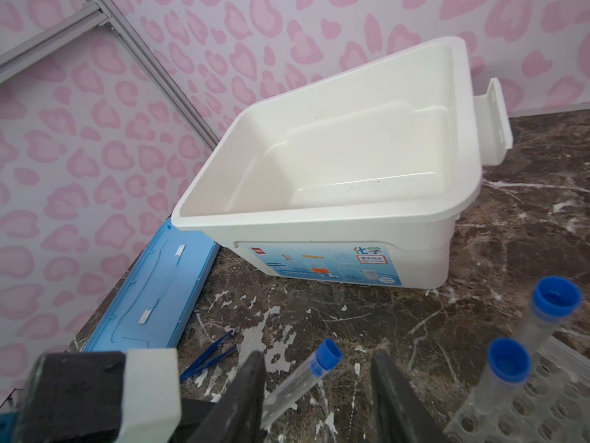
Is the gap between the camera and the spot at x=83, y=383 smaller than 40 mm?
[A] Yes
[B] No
B
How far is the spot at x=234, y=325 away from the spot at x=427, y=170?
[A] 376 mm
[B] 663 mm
A
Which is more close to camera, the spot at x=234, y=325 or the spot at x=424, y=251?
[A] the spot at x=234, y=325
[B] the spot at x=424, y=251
B
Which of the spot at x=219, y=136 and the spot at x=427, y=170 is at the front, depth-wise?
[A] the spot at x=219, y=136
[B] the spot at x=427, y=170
B
